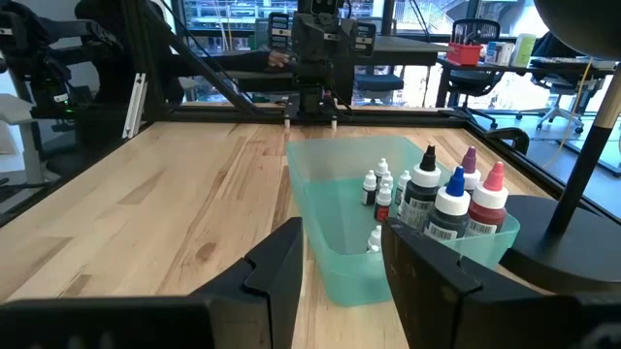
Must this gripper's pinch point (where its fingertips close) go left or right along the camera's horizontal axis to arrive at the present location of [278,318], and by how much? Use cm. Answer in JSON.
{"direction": "left", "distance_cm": 1.9}

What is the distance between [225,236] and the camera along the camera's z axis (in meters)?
0.366

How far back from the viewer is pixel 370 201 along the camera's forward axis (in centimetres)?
43.0

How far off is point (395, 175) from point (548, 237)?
22.6 centimetres

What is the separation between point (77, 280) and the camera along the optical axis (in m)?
0.298

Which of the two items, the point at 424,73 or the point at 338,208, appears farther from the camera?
the point at 424,73

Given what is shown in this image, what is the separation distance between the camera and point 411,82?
10.567 ft

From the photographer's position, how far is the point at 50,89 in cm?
70.1

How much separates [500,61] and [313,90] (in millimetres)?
2081

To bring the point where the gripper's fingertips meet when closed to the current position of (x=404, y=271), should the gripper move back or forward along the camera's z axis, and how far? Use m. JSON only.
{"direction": "back", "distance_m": 0.025}

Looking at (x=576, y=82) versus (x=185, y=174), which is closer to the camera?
(x=185, y=174)

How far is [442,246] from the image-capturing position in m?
0.080

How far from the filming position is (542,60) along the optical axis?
2275 mm

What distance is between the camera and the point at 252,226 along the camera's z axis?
0.385 m

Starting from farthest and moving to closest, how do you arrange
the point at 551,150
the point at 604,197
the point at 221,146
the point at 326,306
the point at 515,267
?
the point at 551,150 > the point at 604,197 > the point at 221,146 > the point at 515,267 > the point at 326,306

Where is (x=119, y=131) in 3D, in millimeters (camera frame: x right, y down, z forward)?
(-444, -101, 709)

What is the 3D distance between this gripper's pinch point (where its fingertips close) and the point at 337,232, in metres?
0.274

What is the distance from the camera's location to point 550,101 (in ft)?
11.305

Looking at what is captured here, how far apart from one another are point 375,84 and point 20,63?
9.344ft

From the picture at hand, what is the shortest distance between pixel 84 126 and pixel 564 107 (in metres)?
4.279

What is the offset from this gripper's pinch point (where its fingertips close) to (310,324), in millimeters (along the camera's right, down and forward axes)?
(-15, 107, 156)

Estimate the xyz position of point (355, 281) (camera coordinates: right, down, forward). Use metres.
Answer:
(0.033, 0.087, 0.260)

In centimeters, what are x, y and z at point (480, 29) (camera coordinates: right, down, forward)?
(141.4, -125.6, 267.9)

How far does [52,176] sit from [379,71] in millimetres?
3115

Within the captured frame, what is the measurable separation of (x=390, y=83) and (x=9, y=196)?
10.234 feet

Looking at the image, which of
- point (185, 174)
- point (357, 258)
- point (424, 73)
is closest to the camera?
point (357, 258)

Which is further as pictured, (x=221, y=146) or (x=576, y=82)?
(x=576, y=82)
